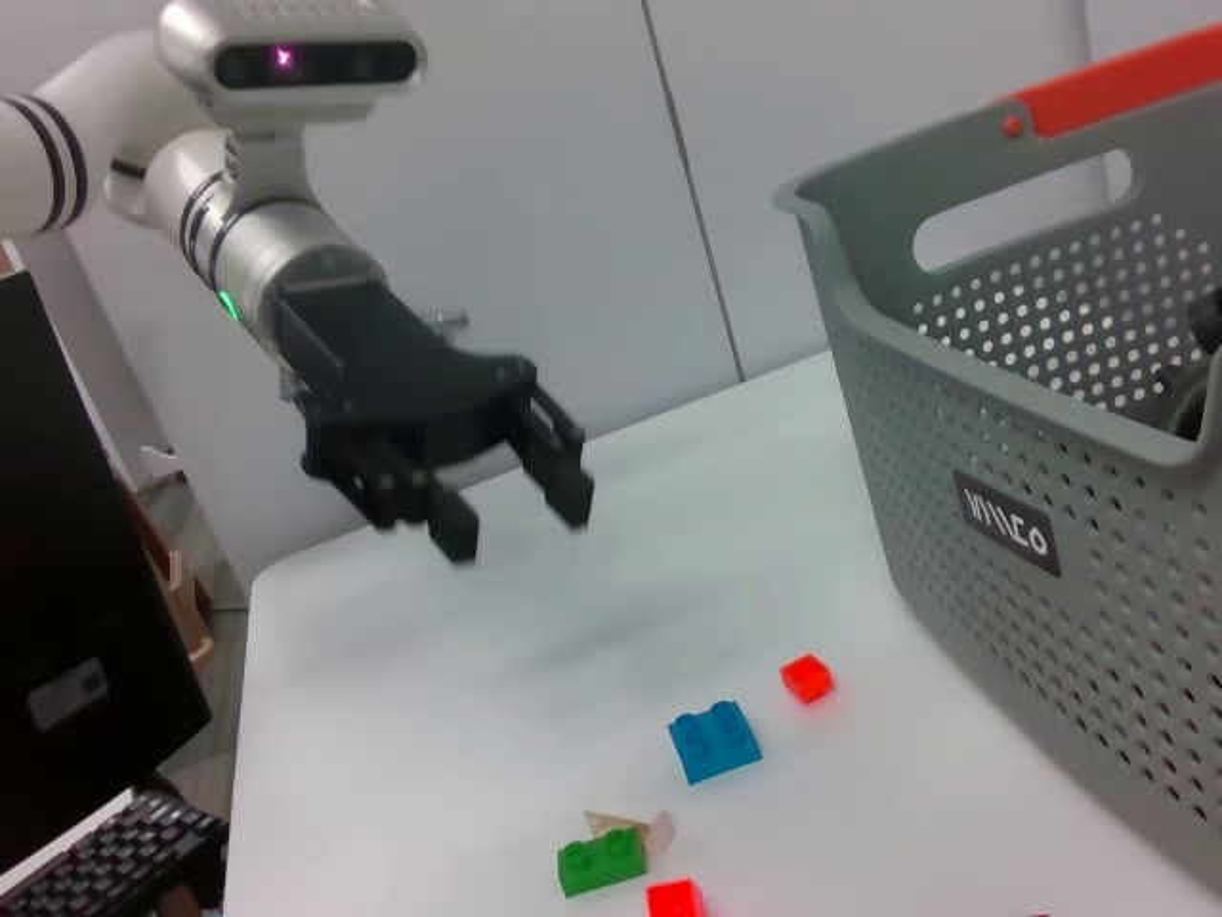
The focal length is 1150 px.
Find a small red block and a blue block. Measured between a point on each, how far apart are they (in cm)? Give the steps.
Small red block: pixel (806, 679), depth ≈ 49.0 cm
Blue block: pixel (713, 740), depth ≈ 47.7 cm
Difference across the image ≈ 4.7 cm
Depth difference = 49.0 - 47.7 = 1.3 cm
Straight-line distance = √(difference across the image² + depth difference²) = √(4.7² + 1.3²) = 4.9 cm
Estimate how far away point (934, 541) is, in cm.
44.6
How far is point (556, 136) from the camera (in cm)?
79.6
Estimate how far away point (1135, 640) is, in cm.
33.1
